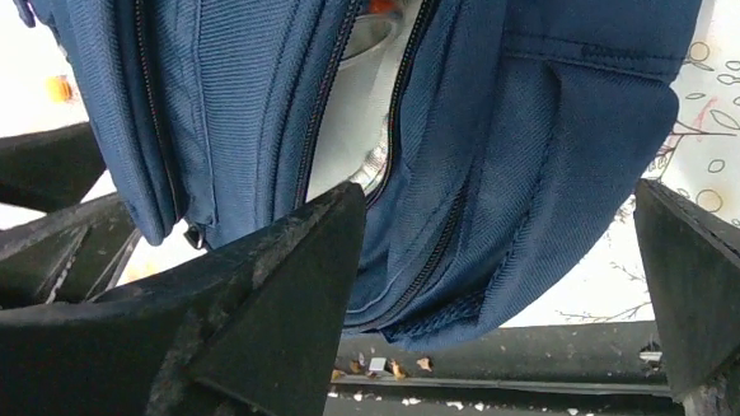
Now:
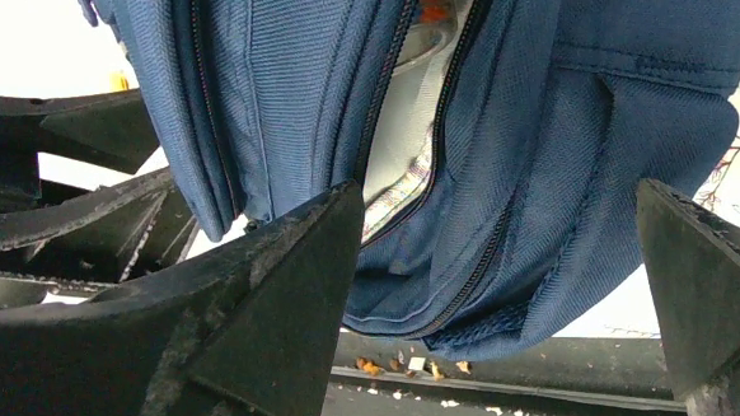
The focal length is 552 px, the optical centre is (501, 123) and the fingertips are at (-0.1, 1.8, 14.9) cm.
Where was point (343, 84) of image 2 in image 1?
[291, 75]
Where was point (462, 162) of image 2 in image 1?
[416, 149]
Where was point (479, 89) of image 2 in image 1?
[431, 77]
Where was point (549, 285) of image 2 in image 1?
[505, 269]
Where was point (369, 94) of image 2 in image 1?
[317, 85]
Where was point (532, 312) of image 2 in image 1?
[488, 297]
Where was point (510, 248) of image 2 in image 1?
[466, 234]
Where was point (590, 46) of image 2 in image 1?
[538, 35]
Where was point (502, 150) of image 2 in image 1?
[456, 136]
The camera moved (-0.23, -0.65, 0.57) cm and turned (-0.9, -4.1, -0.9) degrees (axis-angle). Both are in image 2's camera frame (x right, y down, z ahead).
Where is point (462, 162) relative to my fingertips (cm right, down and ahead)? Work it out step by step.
Same point in image 1: (416, 149)
Lens distortion: small
Without the rotation = (416, 149) rotated by (0.9, 4.1, 0.9) degrees = (456, 139)
Disparity in y = 139 - 162 = -23 px
Pixels from centre = 139 - 123 = 16 px
Depth = (focal length * move down - pixels from centre * move ahead) / disparity = (552 * (-0.65) - 16 * 0.57) / (-23) = (-358.8 - 9.12) / (-23) = -367.92 / (-23) = 16.0 cm
Right of the camera = (x - centre x) * depth / focal length = (462 - 501) * 16.0 / 552 = -1.1 cm
Down from the camera = (y - centre y) * depth / focal length = (162 - 123) * 16.0 / 552 = 1.1 cm
From the fingertips = (right, down, depth) - fingertips = (-1.1, 1.1, 16.0) - (-0.1, 1.8, 14.9) = (-1.0, -0.7, 1.1) cm
Would the fingertips close on that exact spot? maybe
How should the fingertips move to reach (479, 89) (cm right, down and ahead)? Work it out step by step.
Same point in image 1: (431, 77)
Lens distortion: small
Without the rotation = (431, 77) rotated by (0.9, 4.1, 0.9) degrees = (472, 68)
Disparity in y = 68 - 89 = -21 px
Pixels from centre = 68 - 123 = -55 px
Depth = (focal length * move down - pixels from centre * move ahead) / disparity = (552 * (-0.65) - (-55) * 0.57) / (-21) = (-358.8 - (-31.35)) / (-21) = -327.45 / (-21) = 15.6 cm
Right of the camera = (x - centre x) * depth / focal length = (479 - 501) * 15.6 / 552 = -0.6 cm
Down from the camera = (y - centre y) * depth / focal length = (89 - 123) * 15.6 / 552 = -1.0 cm
From the fingertips = (right, down, depth) - fingertips = (-0.6, -1.0, 15.6) - (-0.1, 1.8, 14.9) = (-0.5, -2.8, 0.7) cm
Would the fingertips close on that exact spot? no
